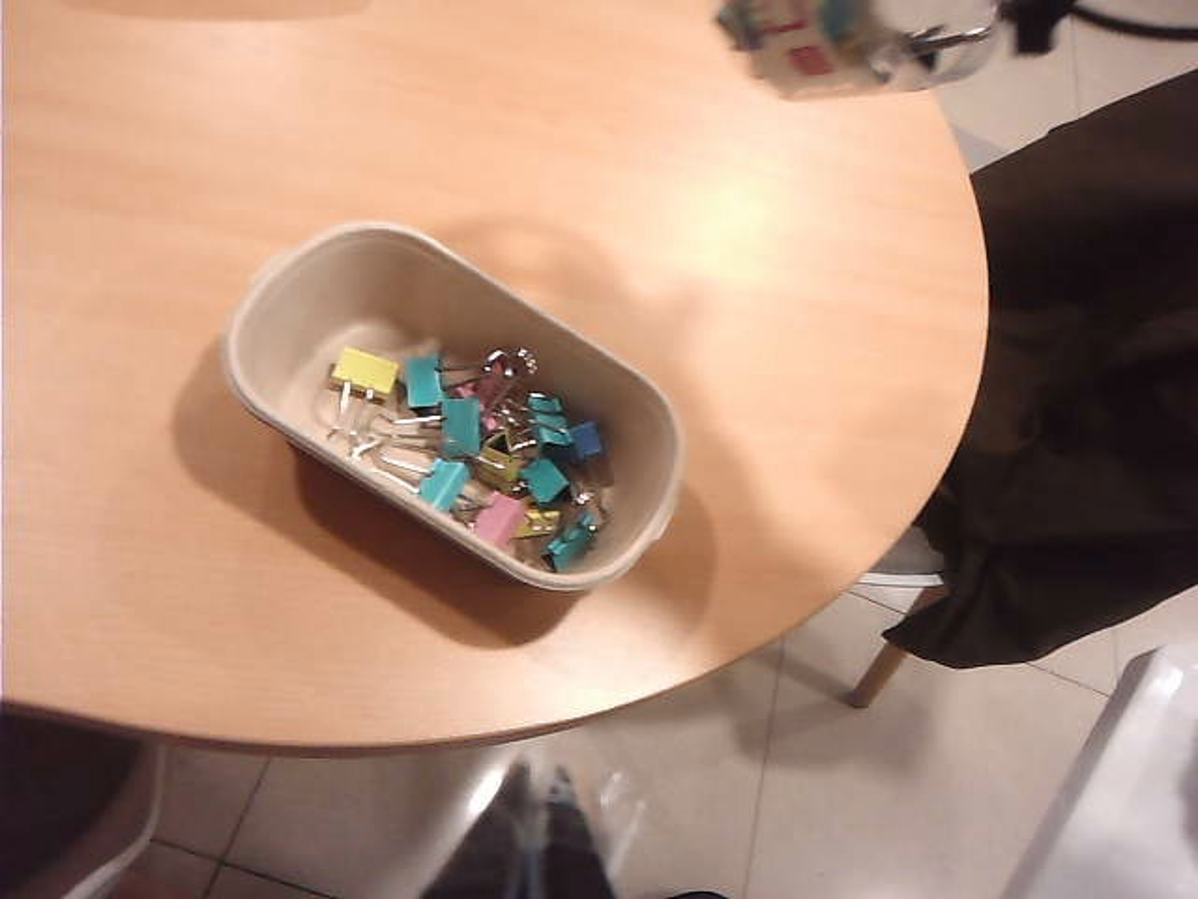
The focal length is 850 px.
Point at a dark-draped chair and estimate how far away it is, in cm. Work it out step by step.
Pixel: (1067, 373)
Opposite edges: (1021, 659), (1136, 94)
Apparent size = sqrt((1136 - 1021)^2 + (659 - 94)^2) = 577 px
Actual size ≈ 52.6 cm
Distance from the camera = focal length * actual size / apparent size = 850 * 52.6 / 577 = 77.5 cm
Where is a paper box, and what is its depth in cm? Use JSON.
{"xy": [281, 302], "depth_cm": 34.8}
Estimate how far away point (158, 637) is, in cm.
31.6
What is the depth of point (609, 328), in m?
0.450
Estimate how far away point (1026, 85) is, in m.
2.127
